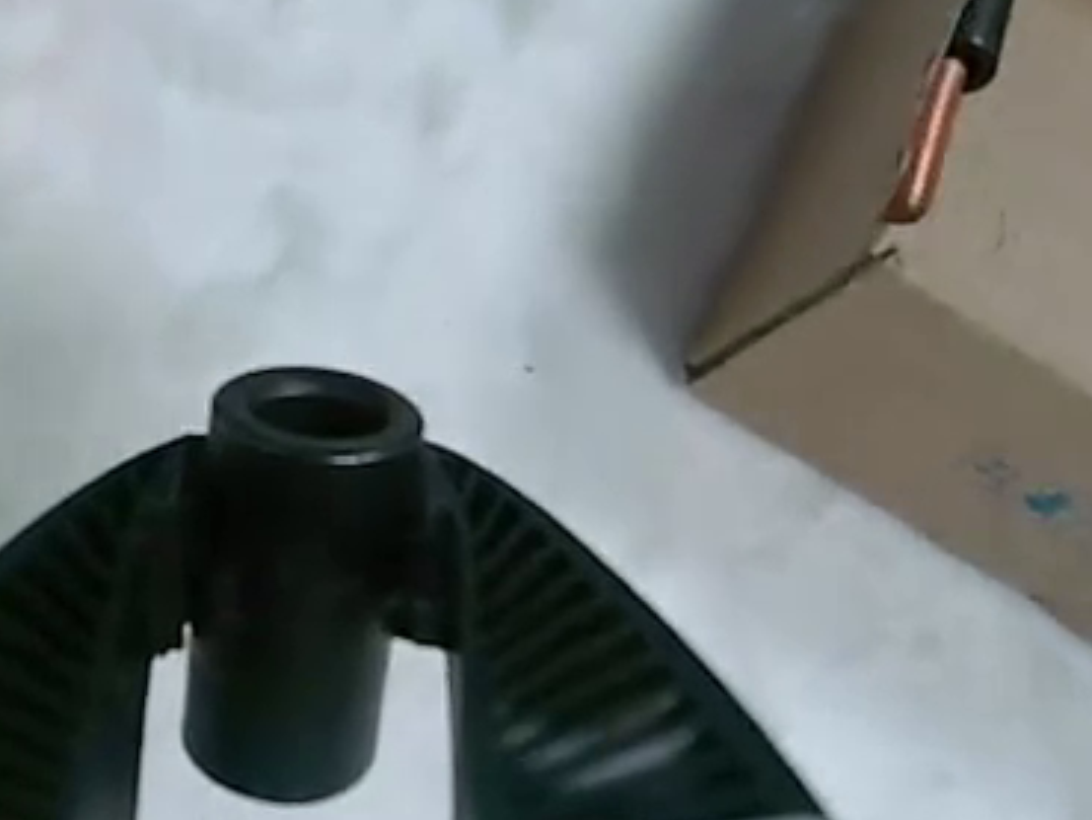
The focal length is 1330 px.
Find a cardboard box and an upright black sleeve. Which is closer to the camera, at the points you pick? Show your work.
Cardboard box: pixel (1090, 267), depth ≈ 23.2 cm
Upright black sleeve: pixel (297, 593), depth ≈ 11.8 cm
Compare the depths: 11.8 < 23.2
Answer: upright black sleeve
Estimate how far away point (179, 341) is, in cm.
19.2
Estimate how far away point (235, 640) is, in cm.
12.2
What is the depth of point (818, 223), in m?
0.189
